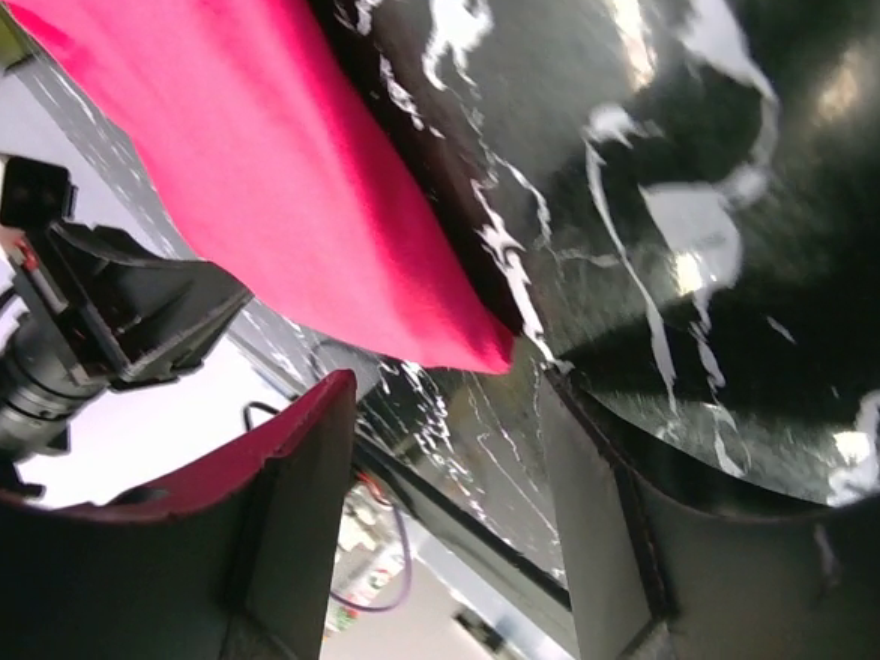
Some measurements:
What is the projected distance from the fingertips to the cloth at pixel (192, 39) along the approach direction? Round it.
4 centimeters.

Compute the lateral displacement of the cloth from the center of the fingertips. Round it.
Left by 5 centimeters.

